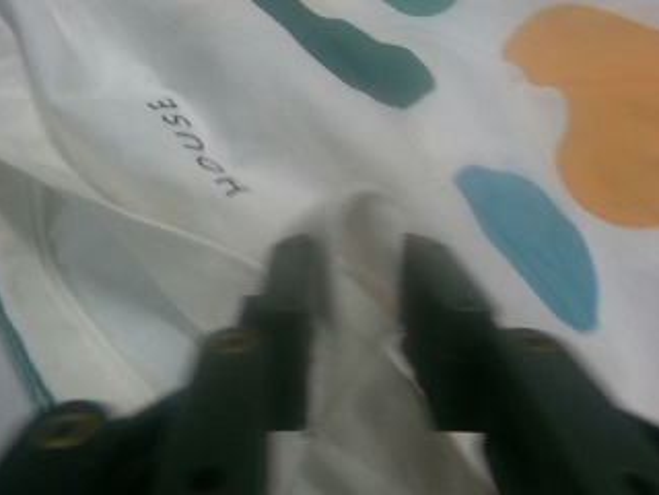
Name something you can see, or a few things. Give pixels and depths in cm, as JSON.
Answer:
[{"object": "tote bag", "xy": [190, 114], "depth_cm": 13.6}]

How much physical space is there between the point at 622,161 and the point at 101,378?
0.687 feet

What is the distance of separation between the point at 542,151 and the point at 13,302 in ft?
0.71

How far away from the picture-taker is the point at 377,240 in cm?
10.9

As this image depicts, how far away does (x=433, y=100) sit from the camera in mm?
190

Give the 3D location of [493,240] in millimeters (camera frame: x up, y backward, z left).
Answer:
(3, -158, -57)

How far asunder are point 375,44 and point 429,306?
156 mm

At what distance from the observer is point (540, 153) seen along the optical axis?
0.19m

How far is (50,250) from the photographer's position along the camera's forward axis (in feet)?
0.54

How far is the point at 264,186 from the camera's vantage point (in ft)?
0.40

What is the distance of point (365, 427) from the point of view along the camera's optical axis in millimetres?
100

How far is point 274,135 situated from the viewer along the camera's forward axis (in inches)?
4.98

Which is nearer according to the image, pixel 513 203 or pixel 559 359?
pixel 559 359

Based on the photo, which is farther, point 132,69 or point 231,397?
point 132,69

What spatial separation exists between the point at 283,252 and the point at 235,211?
0.088 feet

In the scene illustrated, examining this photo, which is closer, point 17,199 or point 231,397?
point 231,397

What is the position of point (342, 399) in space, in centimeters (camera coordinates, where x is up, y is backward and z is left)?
(-3.4, -9.9, -0.3)

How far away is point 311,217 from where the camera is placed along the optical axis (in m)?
0.11
